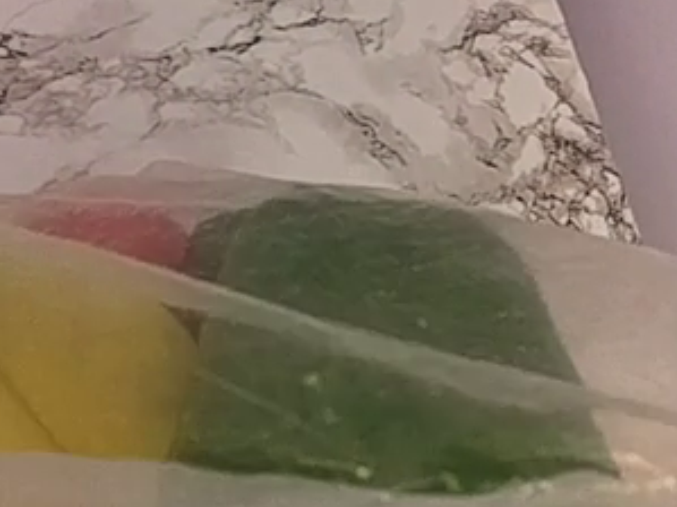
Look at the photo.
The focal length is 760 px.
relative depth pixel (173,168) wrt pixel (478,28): -141 millimeters.
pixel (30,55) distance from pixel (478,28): 272 millimeters.
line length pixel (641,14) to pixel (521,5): 97 millimeters.
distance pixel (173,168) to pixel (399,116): 133 millimeters.
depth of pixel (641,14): 496 millimeters.
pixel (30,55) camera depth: 273 millimeters.
